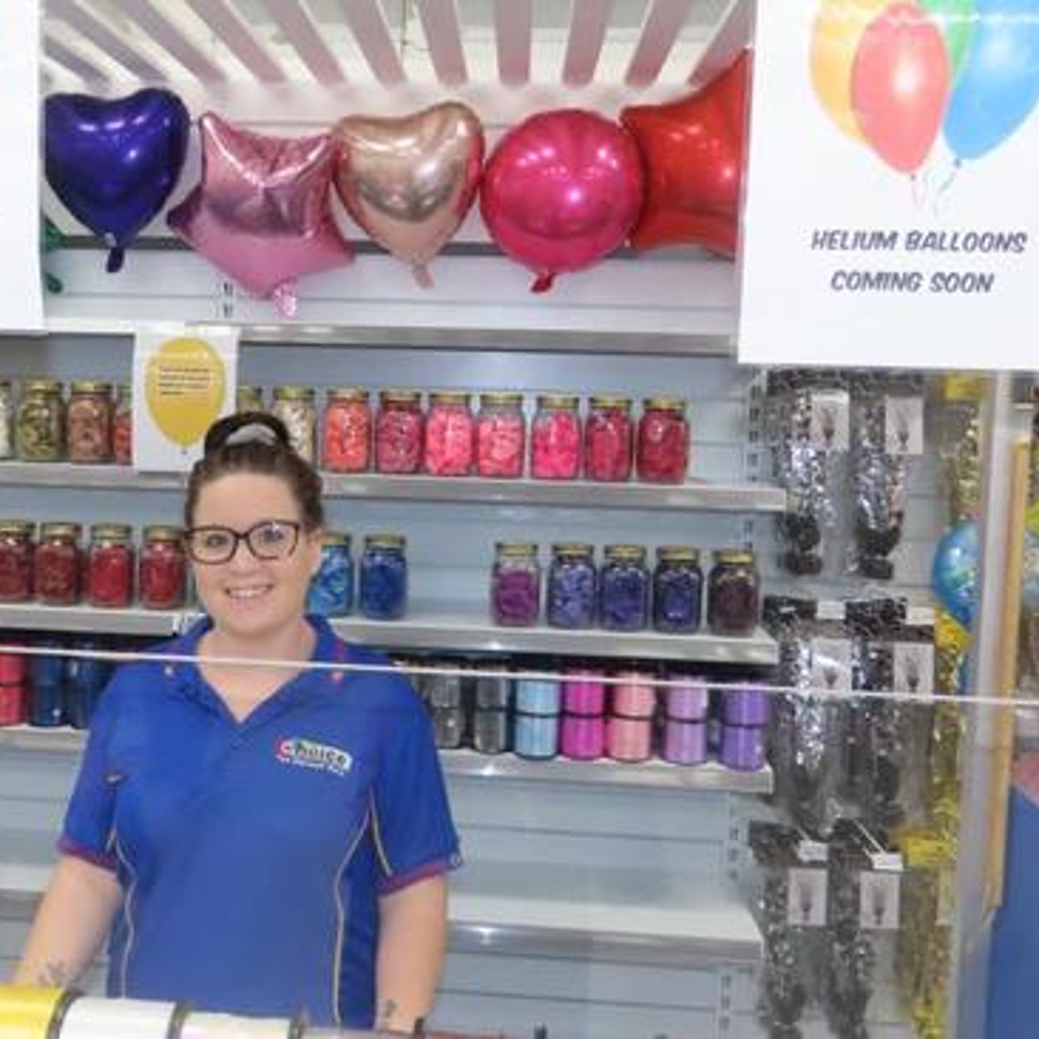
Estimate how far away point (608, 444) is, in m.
2.838
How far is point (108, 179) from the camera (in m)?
2.600
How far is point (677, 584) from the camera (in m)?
2.859
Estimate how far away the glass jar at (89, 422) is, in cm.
294.7
